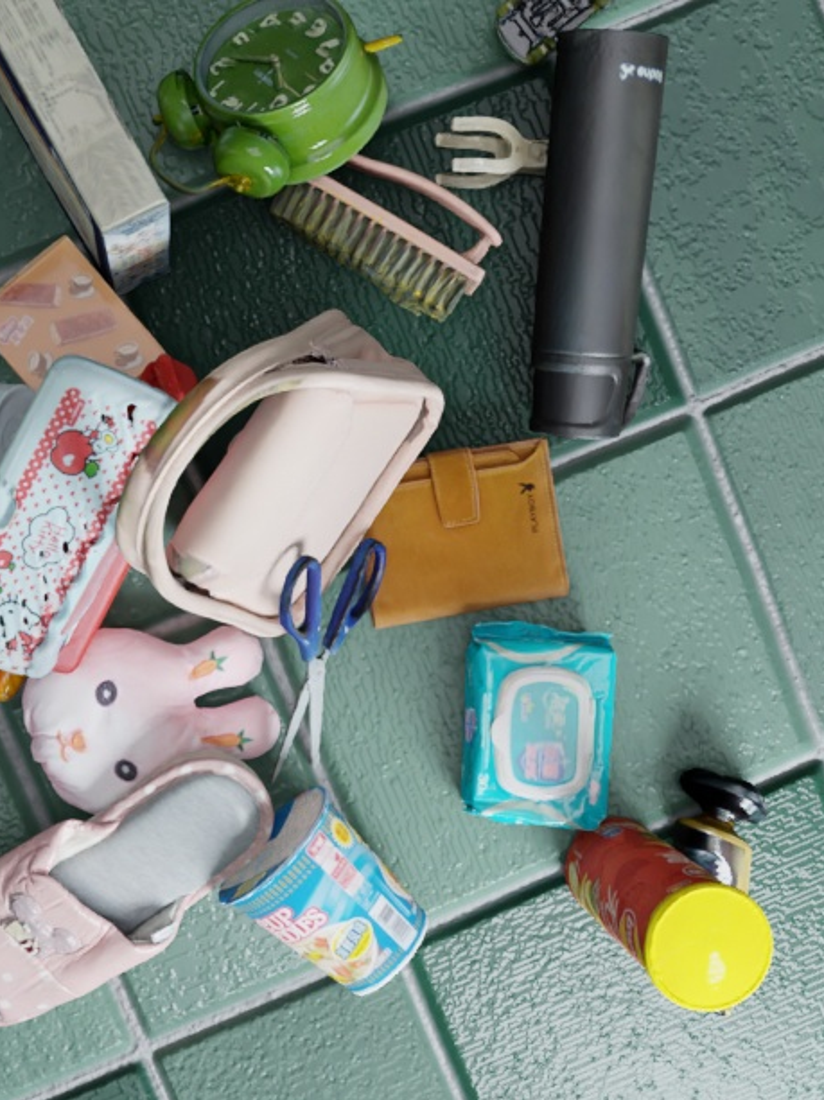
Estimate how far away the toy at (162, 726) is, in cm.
105.5
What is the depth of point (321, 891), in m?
1.00
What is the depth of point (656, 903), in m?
0.96
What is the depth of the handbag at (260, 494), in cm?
95.0
